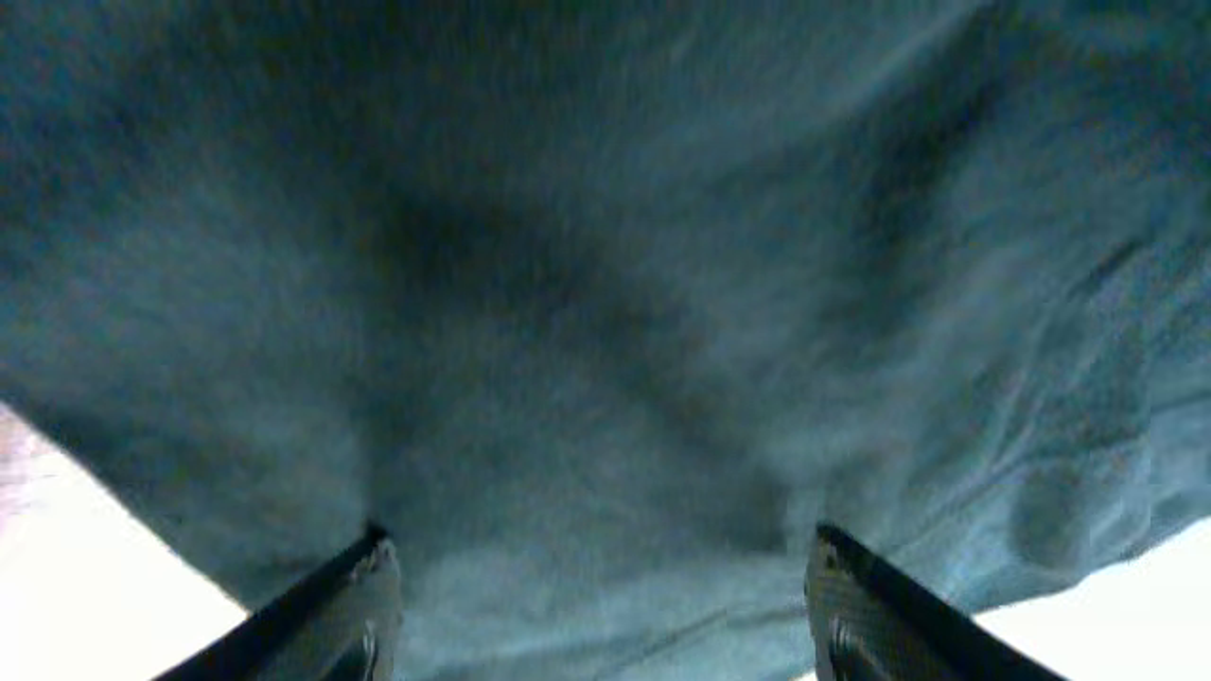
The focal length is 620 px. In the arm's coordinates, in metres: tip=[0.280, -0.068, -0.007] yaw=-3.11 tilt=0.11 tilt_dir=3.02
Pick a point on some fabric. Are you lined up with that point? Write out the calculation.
Fabric: pixel (587, 286)
Going straight down, the gripper lands at: (599, 538)
Gap right in the image ≈ -0.002 m
Gap up in the image ≈ 0.042 m
Image right, in the arm's axes = (cos(yaw), sin(yaw)) = (cos(-3.11), sin(-3.11)) = (-1.000, -0.032)
Image up, in the arm's axes = (-sin(yaw), cos(yaw)) = (0.032, -1.000)
Move = gap right · image right + gap up · image up = -0.002 · (-1.000, -0.032) + 0.042 · (0.032, -1.000) = (0.003, -0.042) m
Target = tip + move = (0.280, -0.068) + (0.003, -0.042) = (0.283, -0.110) m
Length of the move = √(0.003² + (-0.042)²) = 0.042 m
Lined up (within 0.02 m)? 0.042 ≥ 0.02, so no
